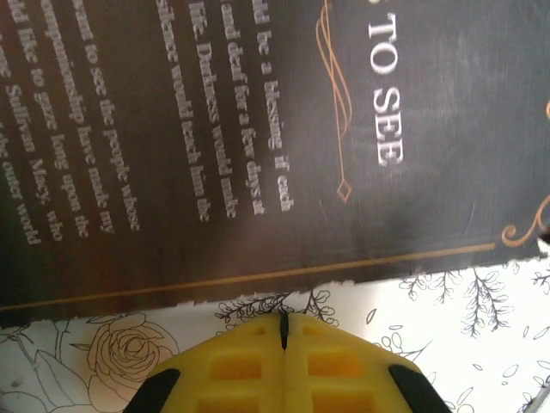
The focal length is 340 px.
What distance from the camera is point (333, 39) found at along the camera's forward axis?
76mm

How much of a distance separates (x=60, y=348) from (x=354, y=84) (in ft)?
0.355

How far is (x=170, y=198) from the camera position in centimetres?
8.4

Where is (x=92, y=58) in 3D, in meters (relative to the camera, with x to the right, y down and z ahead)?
(-0.043, -0.034, 0.076)

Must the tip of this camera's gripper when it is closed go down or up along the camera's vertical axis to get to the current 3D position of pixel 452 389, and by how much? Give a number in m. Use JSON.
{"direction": "down", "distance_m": 0.019}

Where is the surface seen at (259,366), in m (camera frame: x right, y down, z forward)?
(-0.004, 0.034, 0.070)

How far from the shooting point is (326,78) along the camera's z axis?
78 mm

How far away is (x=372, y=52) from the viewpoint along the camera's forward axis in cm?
7.7

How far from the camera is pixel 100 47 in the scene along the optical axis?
0.248 ft

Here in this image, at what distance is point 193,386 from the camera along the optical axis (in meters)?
0.059

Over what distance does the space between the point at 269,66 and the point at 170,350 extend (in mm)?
81

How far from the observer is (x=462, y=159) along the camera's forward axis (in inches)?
3.34

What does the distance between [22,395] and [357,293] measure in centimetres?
10.4

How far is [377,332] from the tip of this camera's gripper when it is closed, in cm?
2.6

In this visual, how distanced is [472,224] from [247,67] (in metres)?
0.070

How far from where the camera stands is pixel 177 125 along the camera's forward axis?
80 millimetres

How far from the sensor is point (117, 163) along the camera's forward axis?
82 mm

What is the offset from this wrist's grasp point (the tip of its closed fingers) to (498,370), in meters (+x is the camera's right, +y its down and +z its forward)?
(0.062, 0.013, 0.003)

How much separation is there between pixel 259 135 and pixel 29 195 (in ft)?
0.197

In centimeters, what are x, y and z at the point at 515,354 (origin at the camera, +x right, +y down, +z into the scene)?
(6.8, 4.2, 9.5)

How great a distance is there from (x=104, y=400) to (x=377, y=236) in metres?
0.094

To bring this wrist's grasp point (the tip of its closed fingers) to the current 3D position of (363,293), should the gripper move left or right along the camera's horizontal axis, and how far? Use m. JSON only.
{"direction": "right", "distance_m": 0.022}
